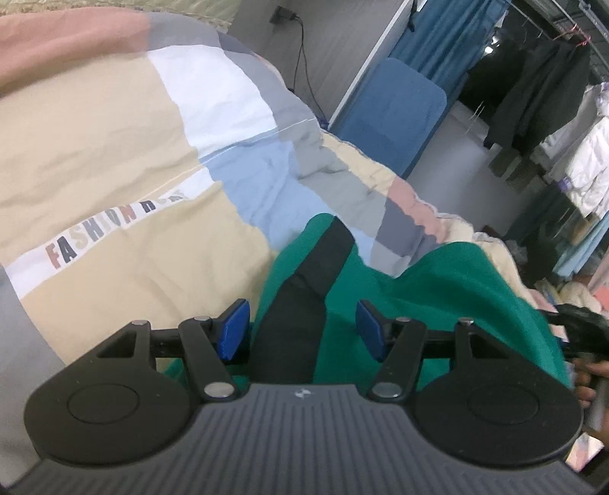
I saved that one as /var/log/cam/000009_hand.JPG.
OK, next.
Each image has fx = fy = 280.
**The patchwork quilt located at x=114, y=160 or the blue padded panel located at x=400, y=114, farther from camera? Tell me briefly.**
The blue padded panel.

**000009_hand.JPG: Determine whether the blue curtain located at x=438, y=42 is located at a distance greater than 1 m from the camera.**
yes

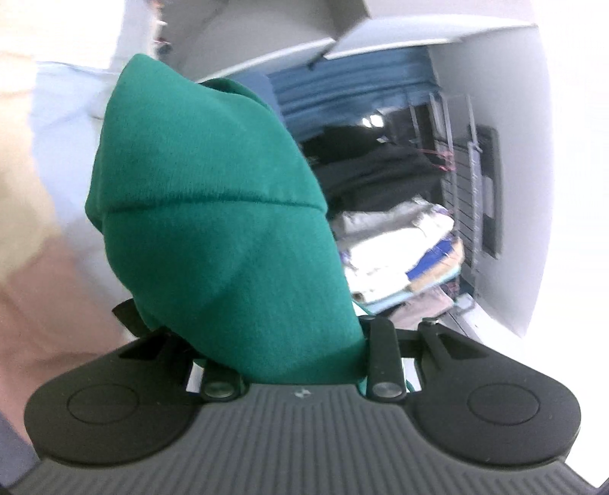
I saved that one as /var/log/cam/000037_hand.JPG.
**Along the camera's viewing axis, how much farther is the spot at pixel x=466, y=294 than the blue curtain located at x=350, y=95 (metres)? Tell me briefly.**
Around 0.45 m deeper.

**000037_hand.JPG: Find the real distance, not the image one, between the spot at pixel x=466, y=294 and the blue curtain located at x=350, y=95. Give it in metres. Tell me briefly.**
Around 2.32 m, point to point.

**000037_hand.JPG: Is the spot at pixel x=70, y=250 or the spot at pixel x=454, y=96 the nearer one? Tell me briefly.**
the spot at pixel x=70, y=250

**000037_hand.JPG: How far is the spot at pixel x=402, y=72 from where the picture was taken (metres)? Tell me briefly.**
Estimated at 2.19 m.

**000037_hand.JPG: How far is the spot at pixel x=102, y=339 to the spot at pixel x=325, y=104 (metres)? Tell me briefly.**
I get 2.38 m.

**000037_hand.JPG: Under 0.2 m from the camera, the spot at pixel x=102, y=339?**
no

